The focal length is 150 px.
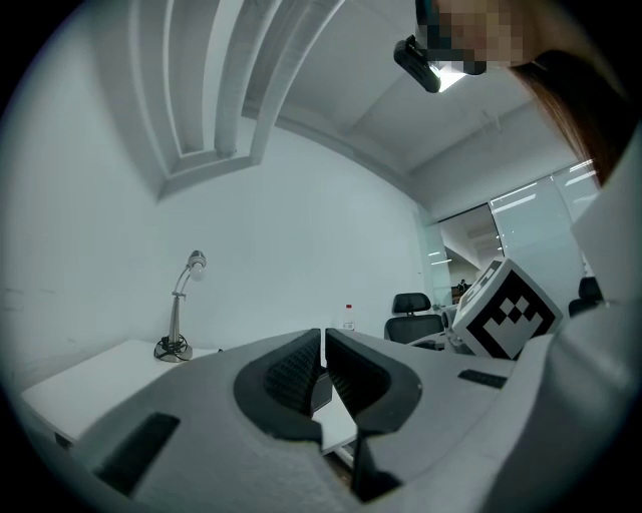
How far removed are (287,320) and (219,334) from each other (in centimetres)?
35.0

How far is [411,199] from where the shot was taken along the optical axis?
1.98 m

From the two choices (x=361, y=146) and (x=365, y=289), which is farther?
(x=361, y=146)

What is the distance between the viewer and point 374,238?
1.29m

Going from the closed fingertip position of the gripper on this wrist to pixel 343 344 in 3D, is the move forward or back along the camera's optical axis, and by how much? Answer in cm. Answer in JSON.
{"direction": "back", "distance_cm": 2.8}

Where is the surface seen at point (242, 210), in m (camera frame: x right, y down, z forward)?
(-0.451, -0.258, 0.790)

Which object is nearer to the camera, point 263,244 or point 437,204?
point 263,244

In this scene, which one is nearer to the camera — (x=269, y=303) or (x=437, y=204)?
(x=269, y=303)

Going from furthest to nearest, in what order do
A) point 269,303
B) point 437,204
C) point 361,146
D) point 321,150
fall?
point 437,204 > point 361,146 > point 321,150 > point 269,303

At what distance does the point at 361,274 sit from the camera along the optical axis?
110.8 centimetres

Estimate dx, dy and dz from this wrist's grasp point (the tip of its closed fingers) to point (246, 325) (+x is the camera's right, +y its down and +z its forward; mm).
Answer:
(-376, 289, 553)

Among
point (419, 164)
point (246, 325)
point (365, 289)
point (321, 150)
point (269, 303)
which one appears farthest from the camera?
point (419, 164)

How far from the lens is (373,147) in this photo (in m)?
2.13

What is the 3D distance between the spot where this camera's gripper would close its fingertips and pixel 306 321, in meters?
0.78

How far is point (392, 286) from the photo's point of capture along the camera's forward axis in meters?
1.26

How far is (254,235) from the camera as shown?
0.79 m

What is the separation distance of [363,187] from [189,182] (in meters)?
1.43

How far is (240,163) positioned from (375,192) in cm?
129.8

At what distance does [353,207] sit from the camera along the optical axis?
1.25 m

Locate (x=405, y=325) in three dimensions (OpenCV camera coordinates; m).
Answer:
(0.715, 0.588, 1.118)

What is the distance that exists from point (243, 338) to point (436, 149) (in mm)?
3750

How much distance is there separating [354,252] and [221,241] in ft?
2.88

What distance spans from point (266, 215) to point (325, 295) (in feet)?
1.97

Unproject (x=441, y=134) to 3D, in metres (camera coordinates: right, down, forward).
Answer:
(2.075, -2.089, 1.757)

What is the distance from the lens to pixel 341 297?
973 millimetres

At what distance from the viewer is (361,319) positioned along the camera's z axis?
1009 mm

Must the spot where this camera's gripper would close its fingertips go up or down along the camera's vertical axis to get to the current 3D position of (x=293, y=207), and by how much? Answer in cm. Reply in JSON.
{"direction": "up", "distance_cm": 37.0}
